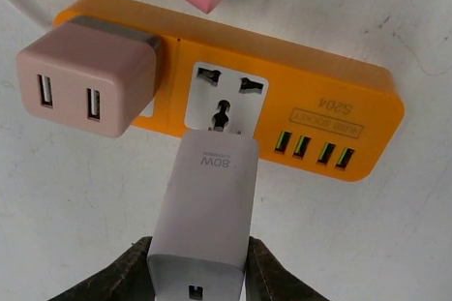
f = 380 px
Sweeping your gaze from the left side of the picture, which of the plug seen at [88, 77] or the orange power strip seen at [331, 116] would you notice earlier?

the plug

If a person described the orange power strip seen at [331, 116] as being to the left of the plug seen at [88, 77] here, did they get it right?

no

